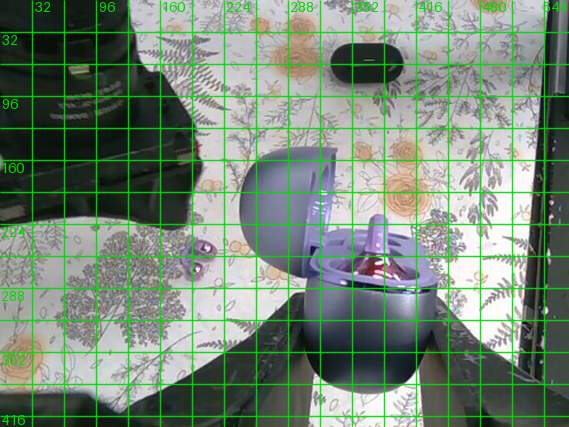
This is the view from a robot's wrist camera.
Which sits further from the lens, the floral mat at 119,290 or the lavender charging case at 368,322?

The floral mat.

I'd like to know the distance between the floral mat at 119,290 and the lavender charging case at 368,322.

35 cm.

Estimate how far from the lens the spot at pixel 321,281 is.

10 cm.

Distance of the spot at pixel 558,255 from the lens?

42 cm.

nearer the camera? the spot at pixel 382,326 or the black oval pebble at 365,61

The spot at pixel 382,326.

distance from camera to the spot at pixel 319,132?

49 cm.

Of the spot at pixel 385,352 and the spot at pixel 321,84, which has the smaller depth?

The spot at pixel 385,352.

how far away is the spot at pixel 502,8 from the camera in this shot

55 cm.

